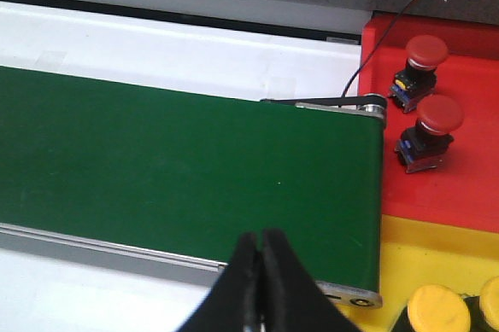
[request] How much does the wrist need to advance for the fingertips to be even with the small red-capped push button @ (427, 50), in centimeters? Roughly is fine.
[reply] 31 cm
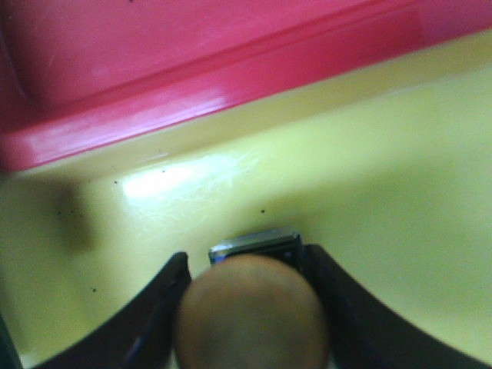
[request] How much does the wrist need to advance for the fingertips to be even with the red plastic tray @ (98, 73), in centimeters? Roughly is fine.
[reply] 7 cm
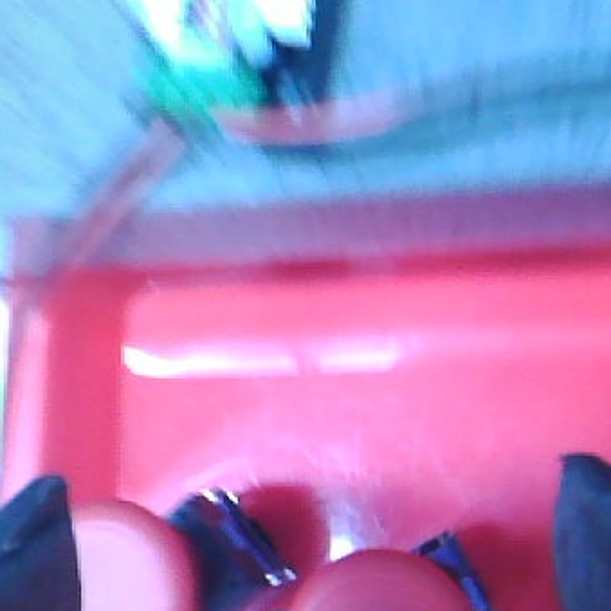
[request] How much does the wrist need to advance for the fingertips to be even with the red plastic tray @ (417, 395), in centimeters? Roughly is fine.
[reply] 12 cm
